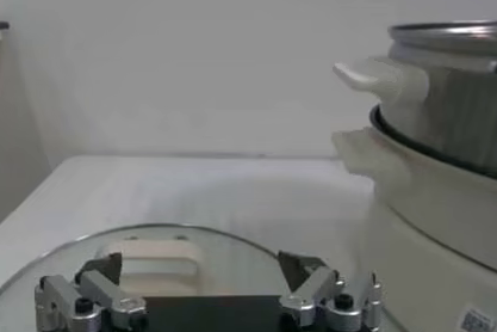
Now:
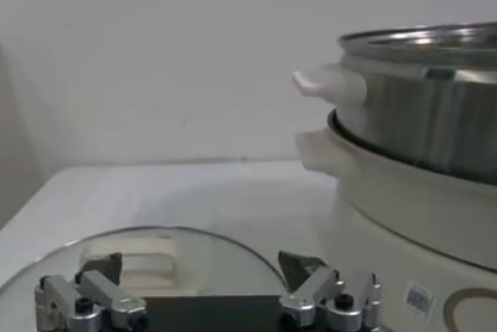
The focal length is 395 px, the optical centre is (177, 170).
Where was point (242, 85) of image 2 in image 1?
[263, 77]
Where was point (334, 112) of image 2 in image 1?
[377, 110]
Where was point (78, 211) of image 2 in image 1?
[86, 204]
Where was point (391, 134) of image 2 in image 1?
[456, 138]
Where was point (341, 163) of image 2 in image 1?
[390, 167]
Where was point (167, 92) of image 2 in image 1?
[183, 81]
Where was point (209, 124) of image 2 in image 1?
[225, 117]
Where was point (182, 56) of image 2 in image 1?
[202, 44]
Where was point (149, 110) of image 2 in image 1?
[164, 99]
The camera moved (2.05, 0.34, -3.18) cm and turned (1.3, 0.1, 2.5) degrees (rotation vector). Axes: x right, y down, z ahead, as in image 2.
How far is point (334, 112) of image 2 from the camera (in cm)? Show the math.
In image 1: (377, 110)
Lens distortion: small
Corrected for the turn = (377, 110) rotated by (-1.3, -0.1, -2.5) degrees = (373, 111)
Shift in x = 373 − 334 = 39 px
Pixels from centre = 373 − 177 = 196 px
Depth = (focal length × move right − pixels from centre × move ahead) ÷ shift = (395 × 2.05 − 196 × (-3.18)) ÷ 39 = (809.75 − (-623.28)) ÷ 39 = 1433.03 ÷ 39 = 36.7 cm
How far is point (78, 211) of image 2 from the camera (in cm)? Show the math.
In image 1: (86, 204)
Lens distortion: small
Corrected for the turn = (86, 204) rotated by (-1.3, -0.1, -2.5) degrees = (87, 217)
Shift in x = 87 − 78 = 9 px, too small to triangulate
Estimated depth ≈ 55.4 cm
